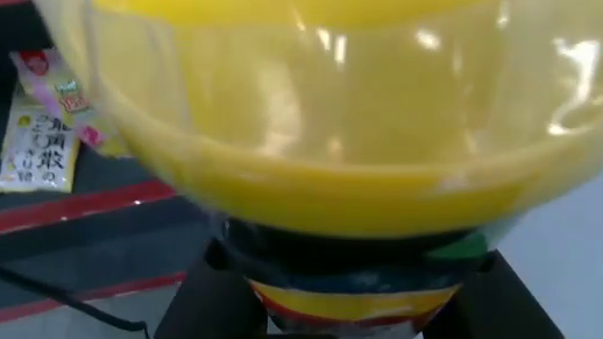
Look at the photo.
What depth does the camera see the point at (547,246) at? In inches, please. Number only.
45.0
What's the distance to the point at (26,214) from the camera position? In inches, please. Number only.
26.1
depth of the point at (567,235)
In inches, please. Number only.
45.6
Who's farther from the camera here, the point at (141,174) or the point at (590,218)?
point at (590,218)
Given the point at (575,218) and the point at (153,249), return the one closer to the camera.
point at (153,249)
